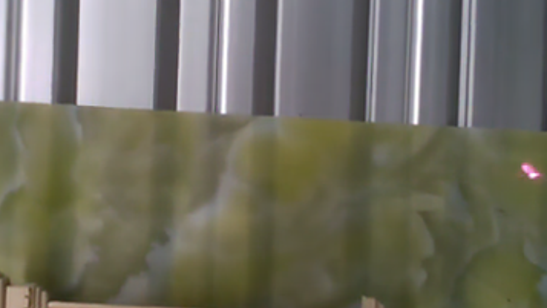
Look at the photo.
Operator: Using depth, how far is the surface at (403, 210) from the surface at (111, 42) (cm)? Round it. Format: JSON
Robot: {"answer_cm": 14}
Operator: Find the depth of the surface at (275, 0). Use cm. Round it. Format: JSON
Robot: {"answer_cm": 29}
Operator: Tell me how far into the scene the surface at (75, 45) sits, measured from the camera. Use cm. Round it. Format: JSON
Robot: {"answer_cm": 27}
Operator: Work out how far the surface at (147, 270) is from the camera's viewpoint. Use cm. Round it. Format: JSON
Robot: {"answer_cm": 27}
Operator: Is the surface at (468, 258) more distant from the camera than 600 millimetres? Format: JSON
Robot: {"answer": false}
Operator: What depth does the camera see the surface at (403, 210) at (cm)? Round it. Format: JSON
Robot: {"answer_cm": 29}
